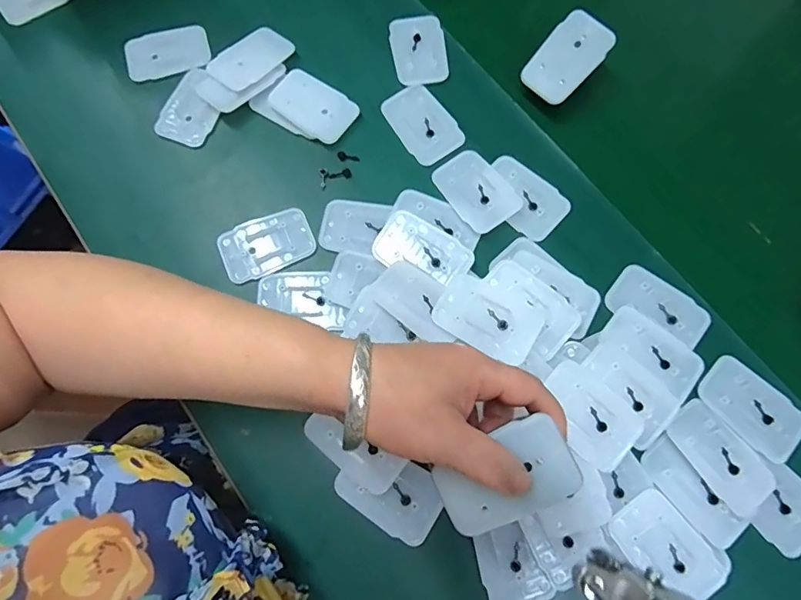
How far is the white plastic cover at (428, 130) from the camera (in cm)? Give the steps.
Edges: (400, 91), (446, 156)
Physical size: about 6.5 cm
Size in pixels = sqrt((446 - 400)^2 + (156 - 91)^2) = 80 px
Focal length: about 490 px
Depth = focal length * physical size / size in pixels = 490 * 6.5 / 80 = 39.8 cm
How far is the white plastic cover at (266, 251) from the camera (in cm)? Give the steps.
Edges: (222, 262), (309, 226)
Physical size: about 7.2 cm
Size in pixels = sqrt((309 - 222)^2 + (262 - 226)^2) = 94 px
Depth = focal length * physical size / size in pixels = 490 * 7.2 / 94 = 37.5 cm
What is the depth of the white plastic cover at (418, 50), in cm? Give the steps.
Edges: (414, 16), (422, 84)
Physical size: about 5.8 cm
Size in pixels = sqrt((422 - 414)^2 + (84 - 16)^2) = 68 px
Depth = focal length * physical size / size in pixels = 490 * 5.8 / 68 = 41.8 cm
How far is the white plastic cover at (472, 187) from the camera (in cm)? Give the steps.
Edges: (451, 159), (503, 222)
Physical size: about 6.3 cm
Size in pixels = sqrt((503 - 451)^2 + (222 - 159)^2) = 82 px
Depth = focal length * physical size / size in pixels = 490 * 6.3 / 82 = 37.6 cm
